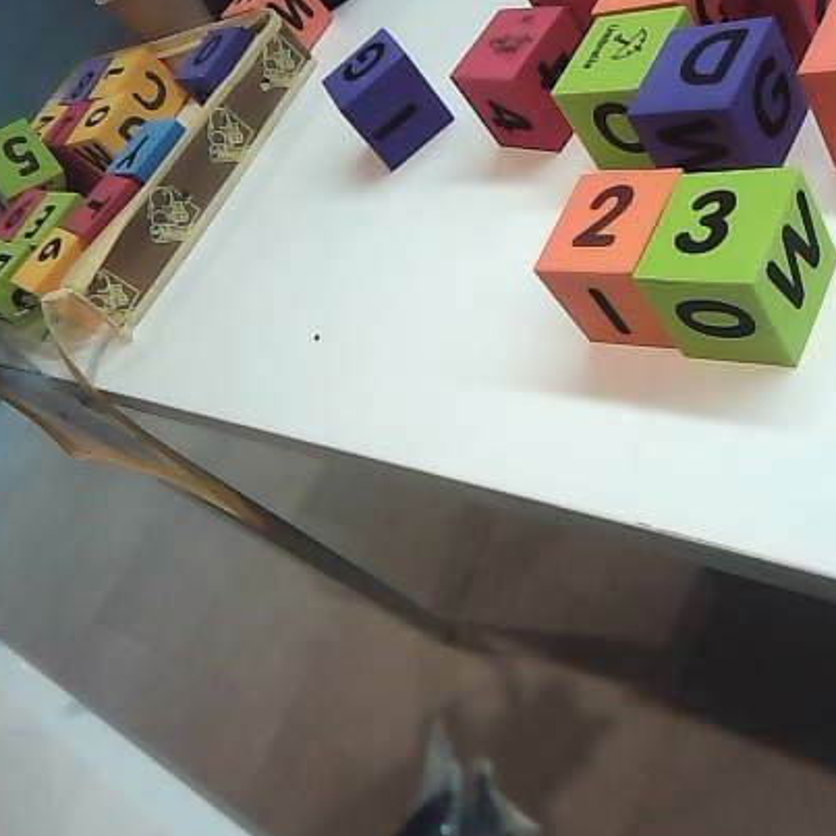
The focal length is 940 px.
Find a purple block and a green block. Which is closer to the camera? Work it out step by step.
Purple block: at (720, 102), depth ≈ 37.2 cm
Green block: at (735, 270), depth ≈ 32.1 cm
Comparison: 32.1 < 37.2
Closer to the camera: green block
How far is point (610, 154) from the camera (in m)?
0.461
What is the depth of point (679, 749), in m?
1.059
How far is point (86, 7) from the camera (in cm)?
281.7
